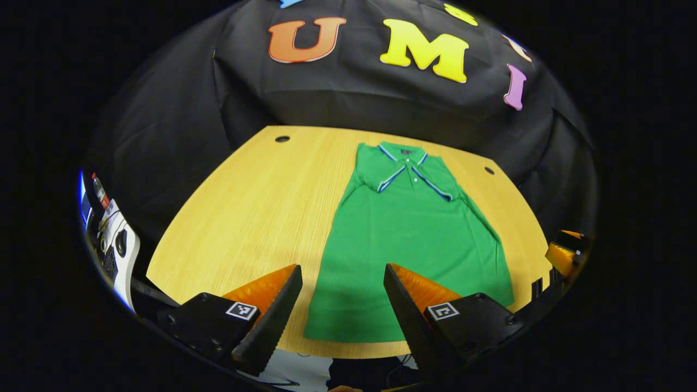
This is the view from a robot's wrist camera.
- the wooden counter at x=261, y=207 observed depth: 12 inches
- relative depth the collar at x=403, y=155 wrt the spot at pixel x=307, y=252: 11 inches
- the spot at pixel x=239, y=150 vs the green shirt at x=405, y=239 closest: the green shirt at x=405, y=239
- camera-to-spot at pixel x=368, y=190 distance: 15 inches
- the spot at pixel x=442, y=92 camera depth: 18 inches
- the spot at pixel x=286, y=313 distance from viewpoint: 4 inches
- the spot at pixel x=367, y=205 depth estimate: 13 inches
